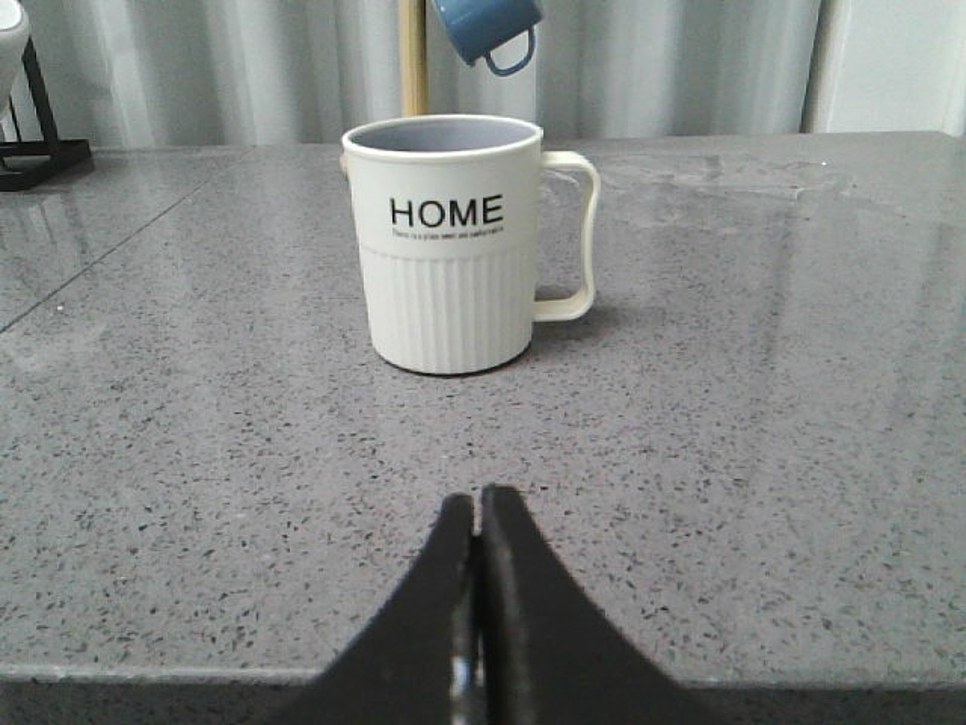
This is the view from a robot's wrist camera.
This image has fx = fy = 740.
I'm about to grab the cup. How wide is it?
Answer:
Approximately 10.4 cm
